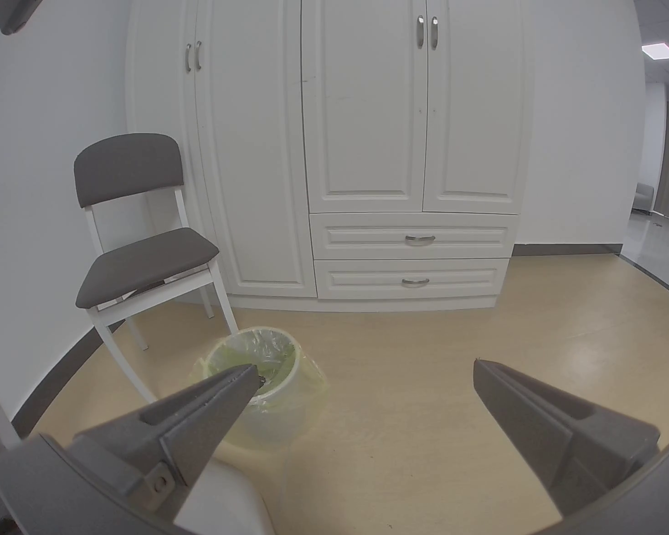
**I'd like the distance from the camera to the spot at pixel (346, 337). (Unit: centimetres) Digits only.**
89.9

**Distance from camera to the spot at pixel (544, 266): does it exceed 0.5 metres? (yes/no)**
Yes.

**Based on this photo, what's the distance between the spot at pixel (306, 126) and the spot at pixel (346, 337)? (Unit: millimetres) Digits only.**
763

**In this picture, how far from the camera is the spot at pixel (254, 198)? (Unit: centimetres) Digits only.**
82.3

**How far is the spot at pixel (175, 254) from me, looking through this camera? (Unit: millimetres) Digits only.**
580

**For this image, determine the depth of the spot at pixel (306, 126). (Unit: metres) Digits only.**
0.685

